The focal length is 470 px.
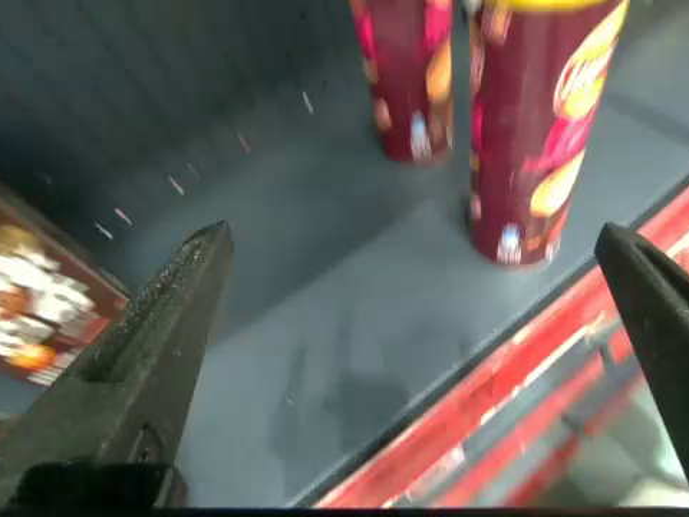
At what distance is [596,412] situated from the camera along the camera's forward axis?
1.026 metres

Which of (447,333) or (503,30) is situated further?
(447,333)

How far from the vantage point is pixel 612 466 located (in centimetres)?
97.9

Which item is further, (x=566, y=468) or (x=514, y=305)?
(x=566, y=468)

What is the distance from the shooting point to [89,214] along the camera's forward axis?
16.36 inches

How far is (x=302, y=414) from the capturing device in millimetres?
304

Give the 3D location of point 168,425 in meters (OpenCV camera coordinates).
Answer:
(-0.033, 0.032, 0.090)

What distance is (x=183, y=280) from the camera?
0.345ft

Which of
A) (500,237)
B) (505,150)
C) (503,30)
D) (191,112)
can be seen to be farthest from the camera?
(191,112)

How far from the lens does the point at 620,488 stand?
949mm

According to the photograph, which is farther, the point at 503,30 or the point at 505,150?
the point at 505,150

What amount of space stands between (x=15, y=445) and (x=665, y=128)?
471 millimetres

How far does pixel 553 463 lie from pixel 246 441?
92.8cm

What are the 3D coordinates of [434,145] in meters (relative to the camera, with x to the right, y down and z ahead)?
(0.075, -0.094, 0.385)

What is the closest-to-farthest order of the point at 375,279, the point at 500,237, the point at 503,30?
1. the point at 503,30
2. the point at 500,237
3. the point at 375,279

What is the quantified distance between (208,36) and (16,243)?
212 millimetres

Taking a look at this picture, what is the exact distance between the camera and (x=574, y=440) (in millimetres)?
1009

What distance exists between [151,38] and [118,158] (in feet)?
0.331

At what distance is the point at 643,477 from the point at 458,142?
97.2 centimetres

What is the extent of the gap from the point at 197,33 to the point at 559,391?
0.641 metres

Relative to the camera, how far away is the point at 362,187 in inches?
15.85

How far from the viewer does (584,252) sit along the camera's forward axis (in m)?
0.326

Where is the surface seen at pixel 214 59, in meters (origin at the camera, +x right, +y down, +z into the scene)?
(-0.107, -0.164, 0.395)
